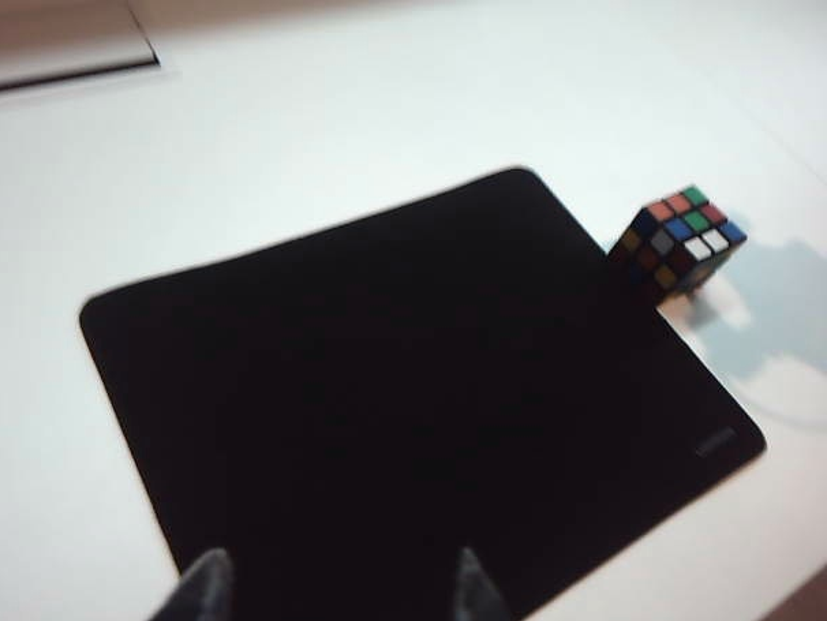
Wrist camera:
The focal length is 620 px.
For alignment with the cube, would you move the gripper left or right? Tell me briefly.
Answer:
Right!
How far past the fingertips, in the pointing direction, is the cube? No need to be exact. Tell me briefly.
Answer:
35 cm forward.
